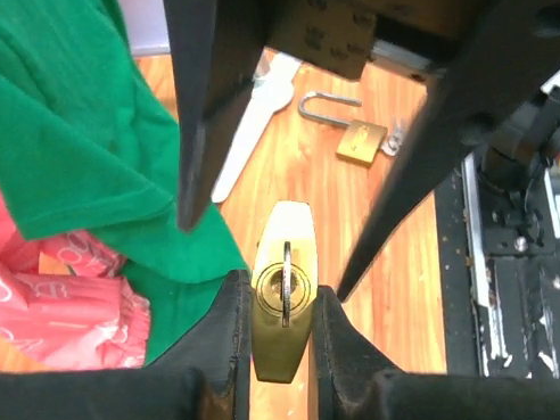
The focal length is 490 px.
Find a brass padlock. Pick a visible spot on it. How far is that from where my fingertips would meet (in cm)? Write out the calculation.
Where the fingertips would meet: pixel (288, 290), depth ≈ 14.9 cm
Brass padlock: pixel (287, 258), depth ≈ 12.4 cm
Ahead = object depth - fingertip depth = 12.4 - 14.9 = -2.5 cm
Right of the fingertips ≈ 0.0 cm
Down from the fingertips ≈ -1.1 cm
Total distance = √(ahead² + right² + down²) = √((-2.5)² + 0.0² + (-1.1)²) = 2.7 cm
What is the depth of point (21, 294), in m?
0.352
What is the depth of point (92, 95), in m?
0.444
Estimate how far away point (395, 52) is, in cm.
16.8
